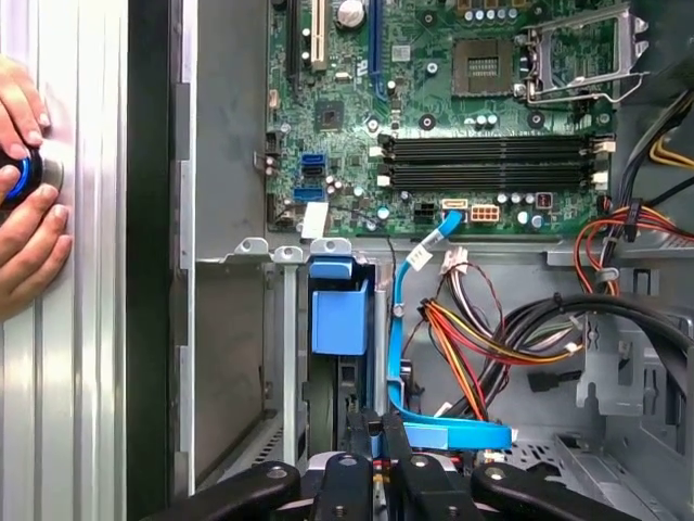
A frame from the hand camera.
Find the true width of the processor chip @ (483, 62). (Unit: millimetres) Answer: ~40 millimetres
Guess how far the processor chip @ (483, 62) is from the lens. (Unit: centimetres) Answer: ~30.2 centimetres
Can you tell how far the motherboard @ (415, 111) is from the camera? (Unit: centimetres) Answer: ~31.0 centimetres
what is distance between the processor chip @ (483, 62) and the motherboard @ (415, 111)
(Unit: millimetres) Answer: ~57 millimetres
